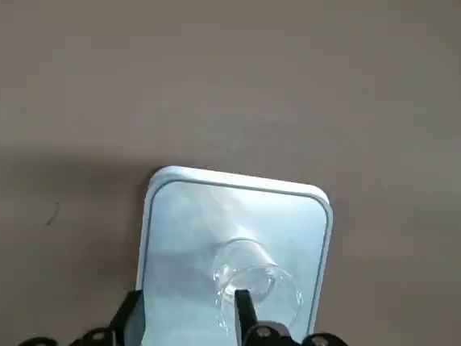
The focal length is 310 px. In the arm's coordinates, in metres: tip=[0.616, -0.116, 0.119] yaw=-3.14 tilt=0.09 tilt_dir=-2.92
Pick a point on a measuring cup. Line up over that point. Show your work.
Measuring cup: at (259, 280)
Spot straight below the gripper: (187, 256)
Gap right in the picture ≈ 0.047 m
Gap up in the picture ≈ -0.009 m
Picture right, in the arm's axes = (cos(yaw), sin(yaw)) = (cos(-3.14), sin(-3.14)) = (-1.000, -0.002)
Picture up, in the arm's axes = (-sin(yaw), cos(yaw)) = (0.002, -1.000)
Move = gap right · picture right + gap up · picture up = 0.047 · (-1.000, -0.002) + (-0.009) · (0.002, -1.000) = (-0.047, 0.009) m
New position = tip + move = (0.616, -0.116) + (-0.047, 0.009) = (0.569, -0.107) m
Distance to move = √((-0.047)² + 0.009²) = 0.048 m
Lined up already (within 0.02 m)? 0.048 ≥ 0.02, so no
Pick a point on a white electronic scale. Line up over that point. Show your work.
White electronic scale: at (160, 263)
Spot straight below the gripper: (187, 256)
Gap right in the picture ≈ -0.020 m
Gap up in the picture ≈ -0.005 m
Picture right, in the arm's axes = (cos(yaw), sin(yaw)) = (cos(-3.14), sin(-3.14)) = (-1.000, -0.002)
Picture up, in the arm's axes = (-sin(yaw), cos(yaw)) = (0.002, -1.000)
Move = gap right · picture right + gap up · picture up = -0.020 · (-1.000, -0.002) + (-0.005) · (0.002, -1.000) = (0.020, 0.005) m
New position = tip + move = (0.616, -0.116) + (0.020, 0.005) = (0.636, -0.111) m
Distance to move = √(0.020² + 0.005²) = 0.021 m
Lined up already (within 0.02 m)? 0.021 ≥ 0.02, so no
